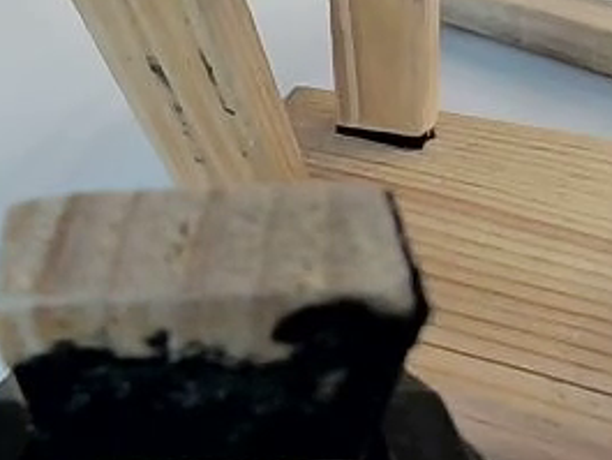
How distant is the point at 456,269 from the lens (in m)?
0.239

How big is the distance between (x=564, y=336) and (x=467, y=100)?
16.0cm

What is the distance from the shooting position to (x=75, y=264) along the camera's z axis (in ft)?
0.173

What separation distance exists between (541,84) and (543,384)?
0.627 feet

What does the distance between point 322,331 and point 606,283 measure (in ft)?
0.652

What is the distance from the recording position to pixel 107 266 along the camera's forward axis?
53mm

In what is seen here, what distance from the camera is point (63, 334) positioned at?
5.2cm

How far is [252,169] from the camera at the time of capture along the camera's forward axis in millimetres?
184

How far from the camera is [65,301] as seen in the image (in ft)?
0.165

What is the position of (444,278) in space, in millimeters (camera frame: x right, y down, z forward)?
(44, 16, 236)

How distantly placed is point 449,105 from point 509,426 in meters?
0.186

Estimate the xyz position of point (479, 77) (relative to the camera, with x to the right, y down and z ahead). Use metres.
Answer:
(0.079, -0.070, 0.361)

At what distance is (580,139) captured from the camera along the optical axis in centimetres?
28.8

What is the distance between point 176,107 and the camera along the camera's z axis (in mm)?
169

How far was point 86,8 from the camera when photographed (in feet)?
0.506

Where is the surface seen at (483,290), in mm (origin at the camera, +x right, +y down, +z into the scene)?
(54, 20, 231)
